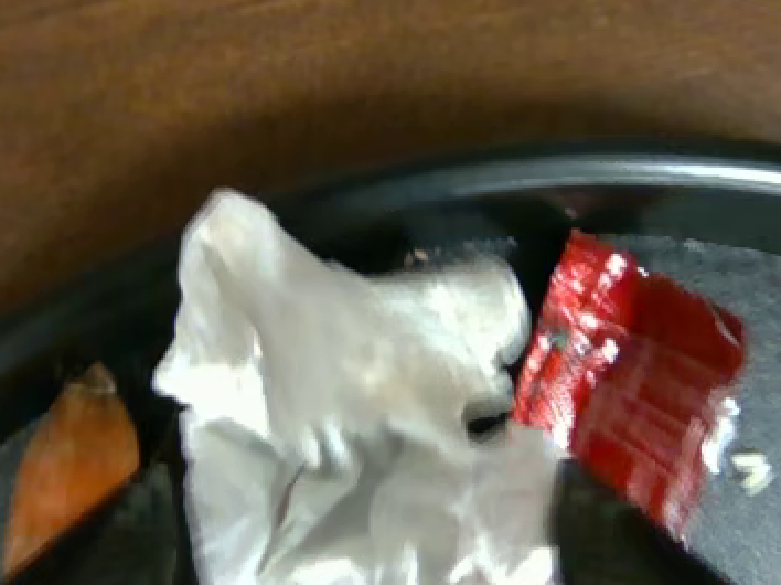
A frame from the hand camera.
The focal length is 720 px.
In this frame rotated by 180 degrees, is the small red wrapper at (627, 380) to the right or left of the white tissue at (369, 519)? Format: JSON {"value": "left"}
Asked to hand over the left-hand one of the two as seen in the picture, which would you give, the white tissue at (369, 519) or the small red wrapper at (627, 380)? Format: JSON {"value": "the white tissue"}
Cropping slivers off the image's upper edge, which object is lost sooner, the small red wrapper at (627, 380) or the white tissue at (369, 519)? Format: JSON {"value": "the small red wrapper"}
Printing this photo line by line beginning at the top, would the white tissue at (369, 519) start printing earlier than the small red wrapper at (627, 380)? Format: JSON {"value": "no"}
